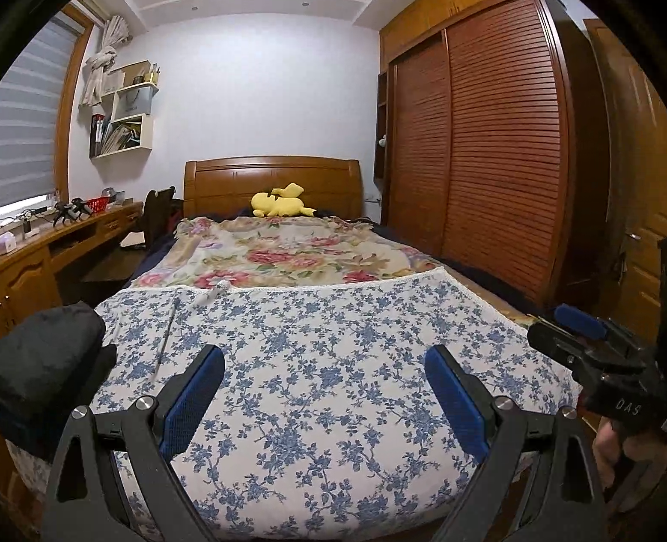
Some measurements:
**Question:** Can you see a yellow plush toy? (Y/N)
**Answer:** Y.

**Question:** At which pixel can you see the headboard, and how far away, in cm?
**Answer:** 272,178, 187 centimeters

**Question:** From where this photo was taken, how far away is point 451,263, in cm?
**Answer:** 106

